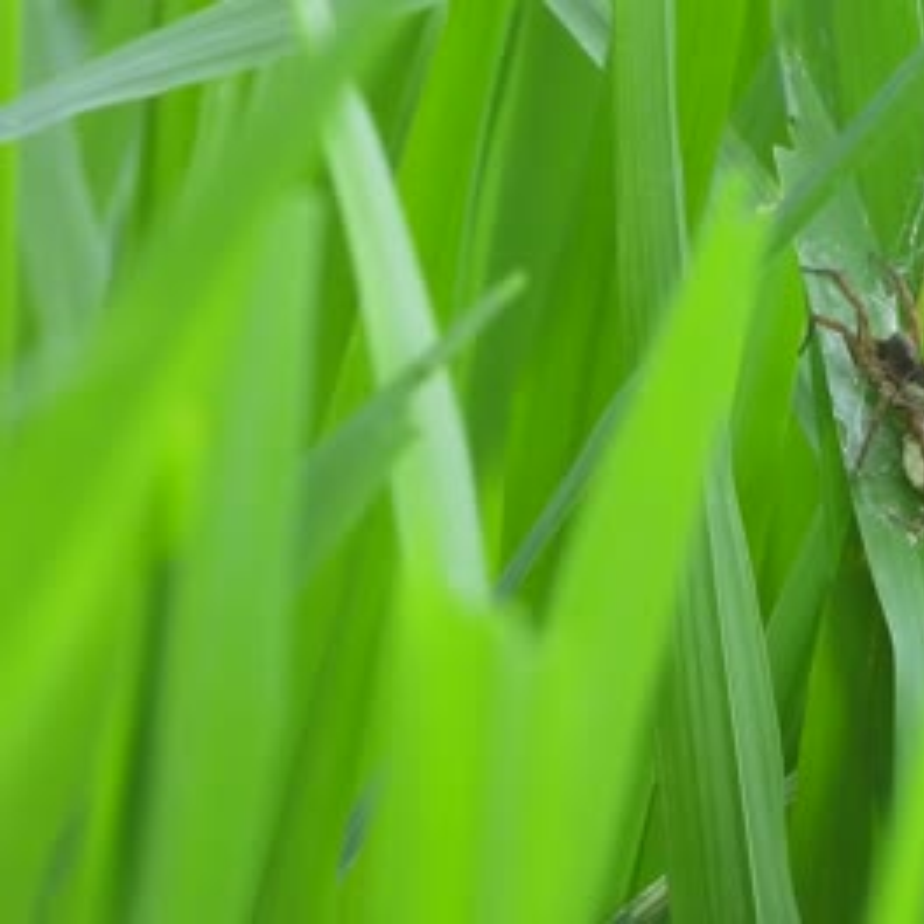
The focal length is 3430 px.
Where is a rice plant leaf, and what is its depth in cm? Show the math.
Position in the image: (397, 348)
Opposite edges: (348, 96), (463, 593)
Span in the image = √((463 - 348)² + (593 - 96)²) = 510 px
Real span ≈ 3.2 cm
Distance = focal length · real span / span in the image = 3430 · 3.2 / 510 = 21.5 cm
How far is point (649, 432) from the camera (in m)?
0.175
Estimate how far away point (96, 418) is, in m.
0.167
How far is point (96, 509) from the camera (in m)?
0.169
